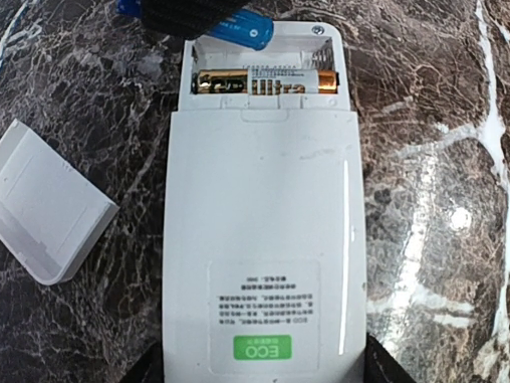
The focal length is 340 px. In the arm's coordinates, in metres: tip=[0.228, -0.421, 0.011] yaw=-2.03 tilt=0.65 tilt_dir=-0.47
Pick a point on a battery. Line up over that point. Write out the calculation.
Battery: pixel (249, 80)
Where the gripper would land: (263, 357)
Error right in the picture ≈ -0.002 m
Error up in the picture ≈ 0.081 m
Picture right, in the arm's axes = (cos(yaw), sin(yaw)) = (cos(-2.03), sin(-2.03)) = (-0.443, -0.896)
Picture up, in the arm's axes = (-sin(yaw), cos(yaw)) = (0.896, -0.443)
Move = error right · picture right + error up · picture up = -0.002 · (-0.443, -0.896) + 0.081 · (0.896, -0.443) = (0.073, -0.034) m
Goal = tip + move = (0.228, -0.421) + (0.073, -0.034) = (0.301, -0.455) m
Length of the move = √(0.073² + (-0.034)²) = 0.081 m
Lined up before the move (within 0.02 m)? 0.081 ≥ 0.02, so no
